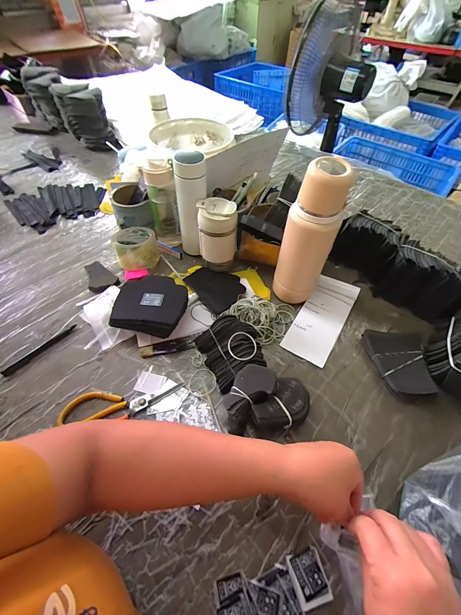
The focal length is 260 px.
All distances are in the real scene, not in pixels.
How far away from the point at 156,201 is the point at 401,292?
1.924 ft

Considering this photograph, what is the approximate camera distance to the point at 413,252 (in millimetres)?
554

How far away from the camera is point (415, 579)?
0.206 m

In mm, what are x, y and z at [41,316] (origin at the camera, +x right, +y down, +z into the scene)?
(-396, 19, 552)

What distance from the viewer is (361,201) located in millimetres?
833

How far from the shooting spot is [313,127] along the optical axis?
1145 millimetres

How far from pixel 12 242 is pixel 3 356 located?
1.205 ft

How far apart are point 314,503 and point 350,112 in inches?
106.52

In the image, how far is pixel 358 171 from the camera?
0.938 m

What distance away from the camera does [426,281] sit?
0.526 metres

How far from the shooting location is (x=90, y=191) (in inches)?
33.01

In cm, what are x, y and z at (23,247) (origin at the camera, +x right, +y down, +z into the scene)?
(-53.5, -15.5, 68.3)

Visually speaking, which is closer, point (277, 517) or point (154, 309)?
point (277, 517)

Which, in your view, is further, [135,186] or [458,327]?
[135,186]

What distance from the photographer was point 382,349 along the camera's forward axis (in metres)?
0.501

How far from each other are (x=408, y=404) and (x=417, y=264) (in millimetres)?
265

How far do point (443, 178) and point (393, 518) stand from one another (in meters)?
1.783

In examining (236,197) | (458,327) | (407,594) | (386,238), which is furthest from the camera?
(236,197)

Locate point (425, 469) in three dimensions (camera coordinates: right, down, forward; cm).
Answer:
(27.7, 23.1, 37.6)

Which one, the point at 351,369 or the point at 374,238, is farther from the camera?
the point at 374,238

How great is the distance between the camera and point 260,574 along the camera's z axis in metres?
0.323

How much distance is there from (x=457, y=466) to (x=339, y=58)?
1251 millimetres

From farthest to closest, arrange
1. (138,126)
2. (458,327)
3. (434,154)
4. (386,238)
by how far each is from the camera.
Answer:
(434,154)
(138,126)
(386,238)
(458,327)
